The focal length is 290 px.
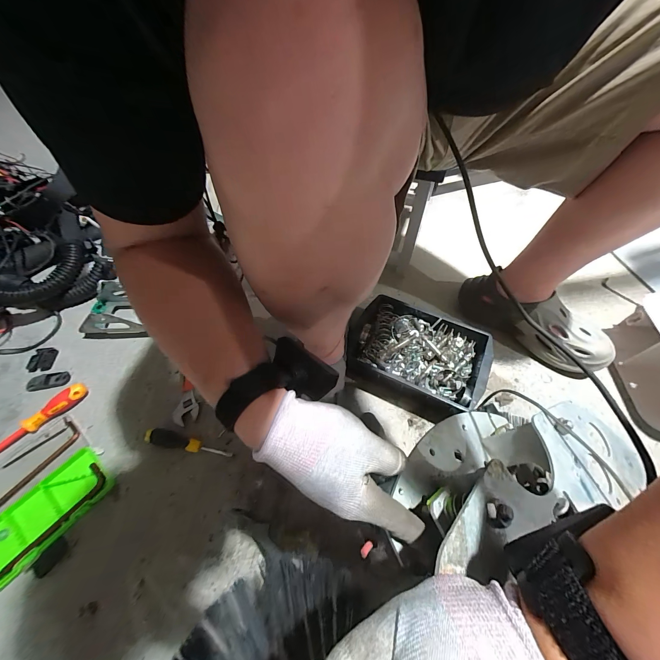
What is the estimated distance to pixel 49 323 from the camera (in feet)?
2.257

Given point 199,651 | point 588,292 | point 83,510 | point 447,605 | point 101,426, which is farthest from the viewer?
point 588,292

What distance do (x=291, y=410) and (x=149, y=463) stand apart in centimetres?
45.6

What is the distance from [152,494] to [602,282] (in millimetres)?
1060

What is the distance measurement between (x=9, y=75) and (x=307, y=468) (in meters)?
0.328

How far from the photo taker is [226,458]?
0.536 m

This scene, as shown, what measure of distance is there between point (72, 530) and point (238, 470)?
25.8 cm

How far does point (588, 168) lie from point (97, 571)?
35.74 inches

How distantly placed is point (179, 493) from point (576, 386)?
2.482 feet

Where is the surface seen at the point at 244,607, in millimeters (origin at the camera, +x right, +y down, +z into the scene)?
(-66, 214, 225)

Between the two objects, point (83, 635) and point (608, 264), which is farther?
point (608, 264)

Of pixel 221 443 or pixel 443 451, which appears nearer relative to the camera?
pixel 443 451

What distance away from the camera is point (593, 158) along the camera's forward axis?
37.9 centimetres

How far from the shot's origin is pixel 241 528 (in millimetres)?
466

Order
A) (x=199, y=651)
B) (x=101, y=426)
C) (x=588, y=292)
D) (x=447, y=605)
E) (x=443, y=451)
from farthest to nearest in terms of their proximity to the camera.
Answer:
1. (x=588, y=292)
2. (x=101, y=426)
3. (x=443, y=451)
4. (x=199, y=651)
5. (x=447, y=605)

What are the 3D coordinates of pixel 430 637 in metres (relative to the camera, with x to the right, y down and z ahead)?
(0.043, 0.130, 0.123)

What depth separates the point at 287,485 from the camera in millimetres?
497

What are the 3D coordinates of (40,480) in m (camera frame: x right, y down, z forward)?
(-0.493, 0.256, 0.496)

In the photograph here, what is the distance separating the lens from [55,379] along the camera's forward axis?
604mm

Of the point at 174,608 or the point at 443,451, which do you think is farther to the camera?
the point at 174,608

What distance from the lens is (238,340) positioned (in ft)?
0.830

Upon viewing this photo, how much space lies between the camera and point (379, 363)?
1.837 ft

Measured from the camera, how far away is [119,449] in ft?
1.769
